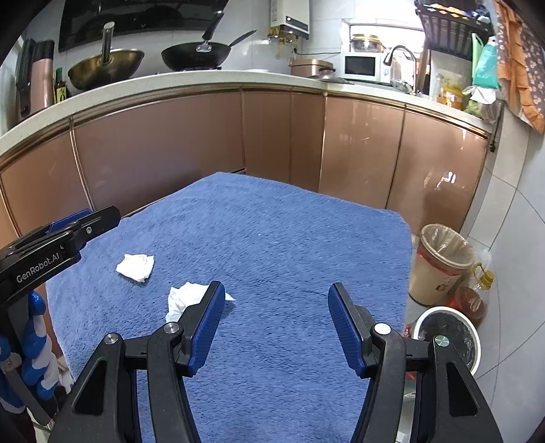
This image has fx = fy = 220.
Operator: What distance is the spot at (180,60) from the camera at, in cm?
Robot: 65.0 cm
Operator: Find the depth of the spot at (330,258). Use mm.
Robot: 341 mm
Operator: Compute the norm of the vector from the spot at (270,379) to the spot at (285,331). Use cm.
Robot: 6.4 cm
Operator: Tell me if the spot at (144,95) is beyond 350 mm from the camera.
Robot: yes
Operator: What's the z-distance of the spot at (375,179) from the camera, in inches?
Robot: 42.3 in
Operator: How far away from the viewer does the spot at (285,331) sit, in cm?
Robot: 23.4 cm
